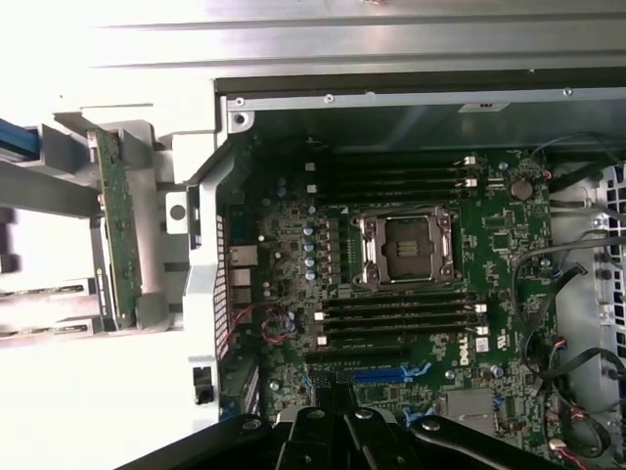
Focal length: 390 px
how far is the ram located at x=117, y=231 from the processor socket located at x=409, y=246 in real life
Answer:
25.3cm
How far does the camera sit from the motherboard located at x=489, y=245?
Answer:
36.5cm
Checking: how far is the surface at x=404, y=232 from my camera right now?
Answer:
36.1cm
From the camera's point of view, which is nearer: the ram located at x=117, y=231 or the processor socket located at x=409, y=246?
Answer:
The ram
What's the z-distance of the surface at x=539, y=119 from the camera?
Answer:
28.4cm
